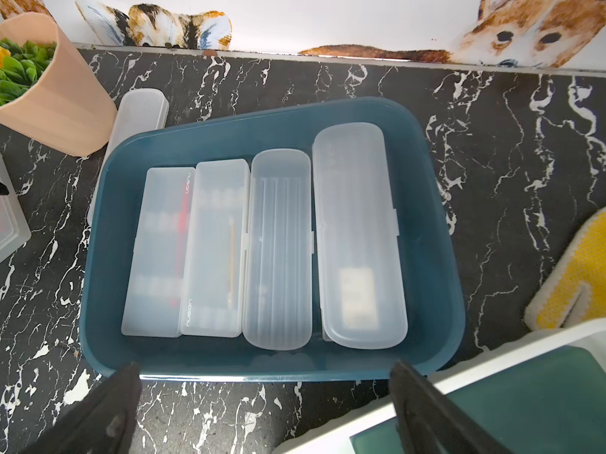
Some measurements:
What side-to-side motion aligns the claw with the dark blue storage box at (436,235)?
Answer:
14.7 cm to the right
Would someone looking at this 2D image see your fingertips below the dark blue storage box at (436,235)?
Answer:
yes
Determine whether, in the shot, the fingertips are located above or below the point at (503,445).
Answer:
above
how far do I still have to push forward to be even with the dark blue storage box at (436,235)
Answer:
13.4 cm
